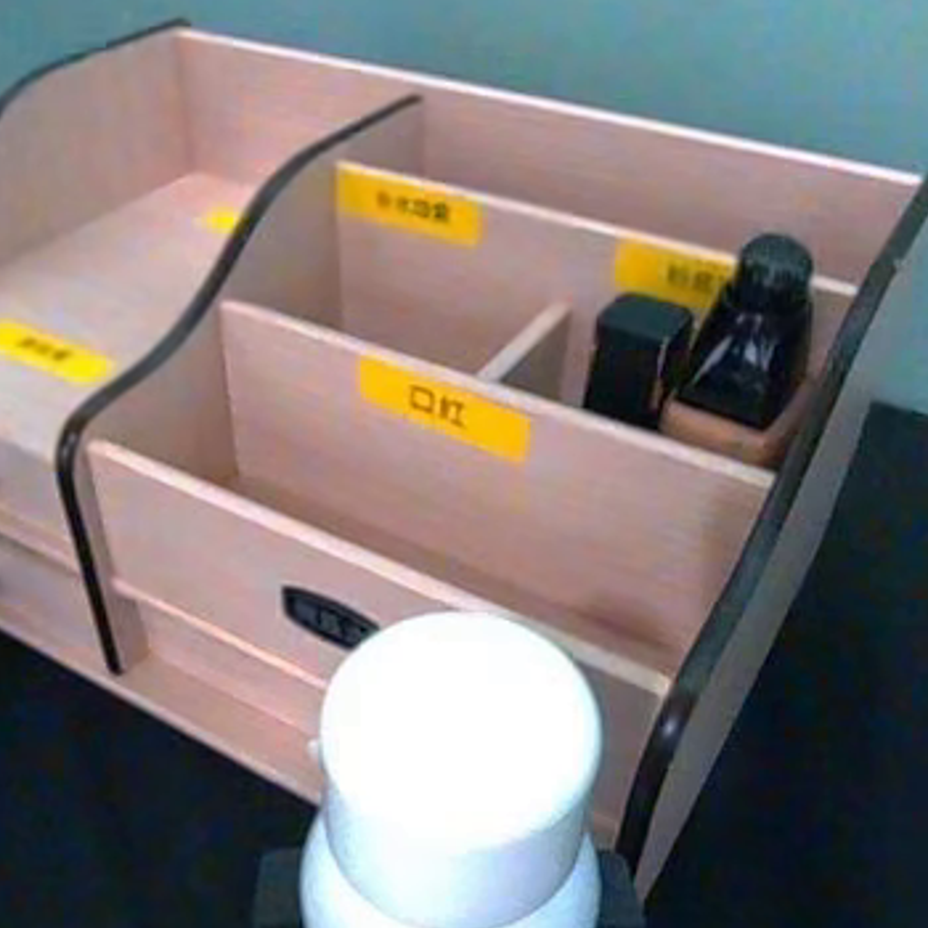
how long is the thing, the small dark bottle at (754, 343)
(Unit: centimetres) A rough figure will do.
4 cm
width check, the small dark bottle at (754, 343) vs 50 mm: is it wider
no
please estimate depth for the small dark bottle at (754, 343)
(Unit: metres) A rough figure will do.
0.24 m
